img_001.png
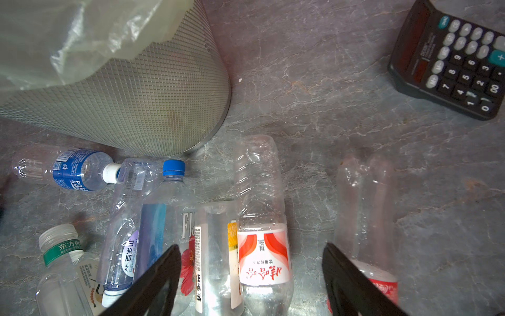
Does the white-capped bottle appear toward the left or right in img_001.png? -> left
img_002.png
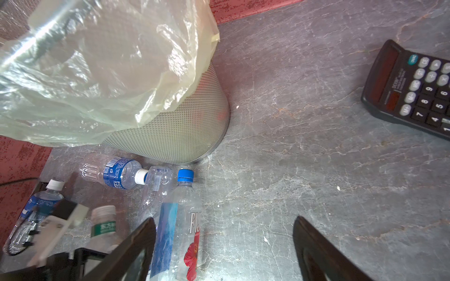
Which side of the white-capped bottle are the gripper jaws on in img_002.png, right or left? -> right
